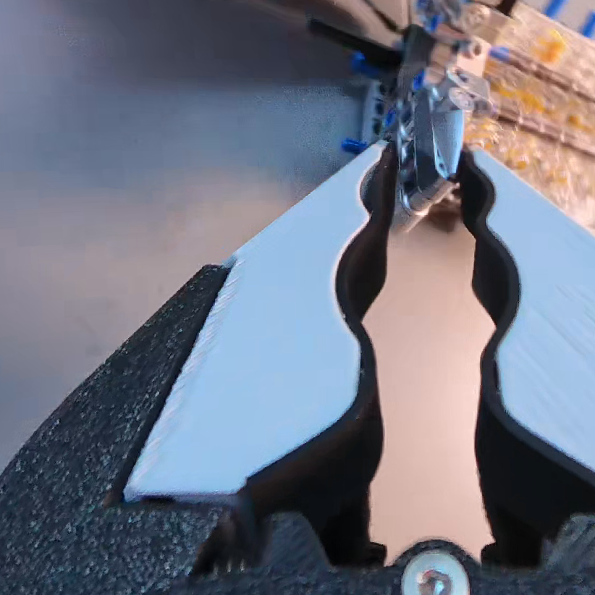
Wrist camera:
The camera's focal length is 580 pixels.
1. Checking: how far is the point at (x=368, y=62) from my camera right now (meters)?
I'd estimate 0.199 m.
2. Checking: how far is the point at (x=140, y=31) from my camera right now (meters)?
I'd estimate 0.187 m.
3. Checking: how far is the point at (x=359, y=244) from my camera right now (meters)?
I'd estimate 0.101 m.
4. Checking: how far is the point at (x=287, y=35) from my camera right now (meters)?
I'd estimate 0.202 m.
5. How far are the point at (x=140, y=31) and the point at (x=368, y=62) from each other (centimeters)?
~7.3 cm
